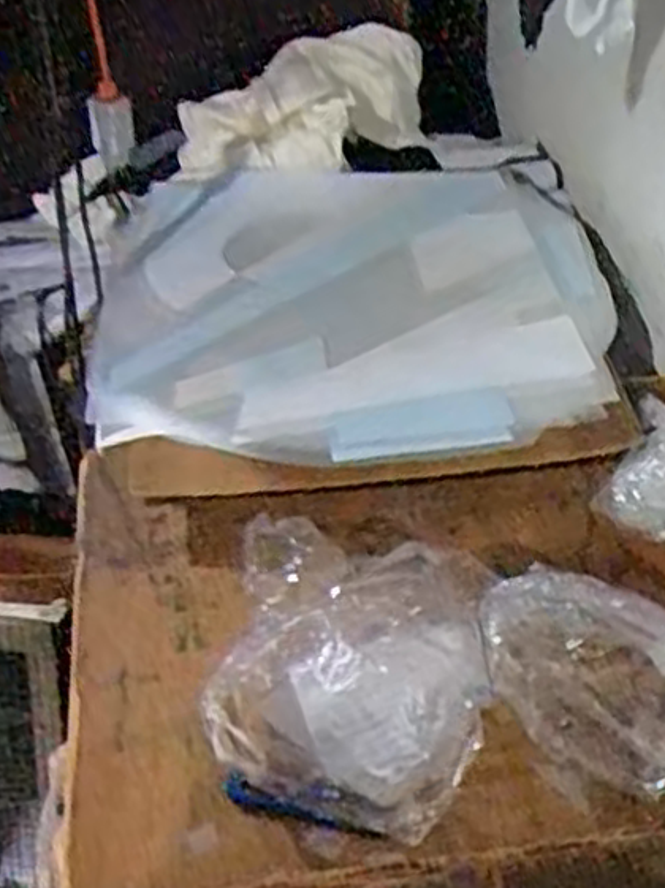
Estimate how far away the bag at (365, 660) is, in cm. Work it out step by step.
Edges: (419, 541), (346, 824)
True size ≈ 20.5 cm
Size in the image = √((419 - 346)² + (824 - 541)²) = 292 px
Focal length ≈ 1030 px
Distance = focal length · true size / size in the image = 1030 · 20.5 / 292 = 72.3 cm
